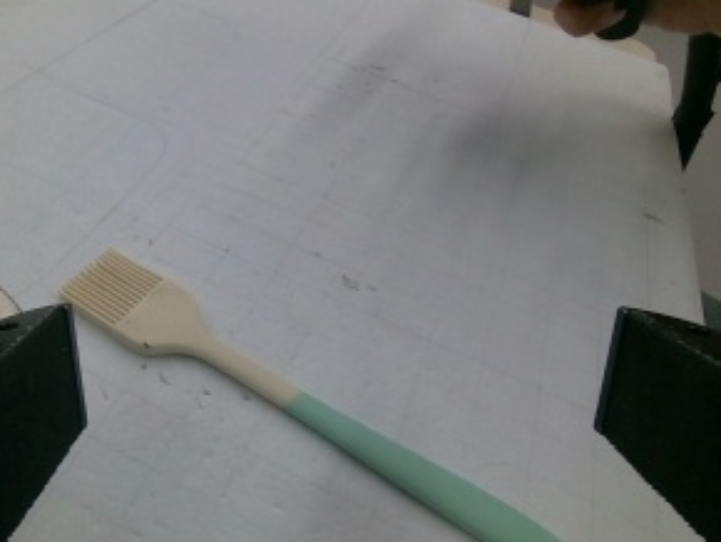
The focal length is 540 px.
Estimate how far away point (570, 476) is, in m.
0.20
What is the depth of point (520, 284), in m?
0.26
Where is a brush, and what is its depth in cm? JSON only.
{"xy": [137, 304], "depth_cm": 20.4}
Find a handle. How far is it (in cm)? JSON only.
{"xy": [466, 505], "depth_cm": 17.6}
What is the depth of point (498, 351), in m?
0.23
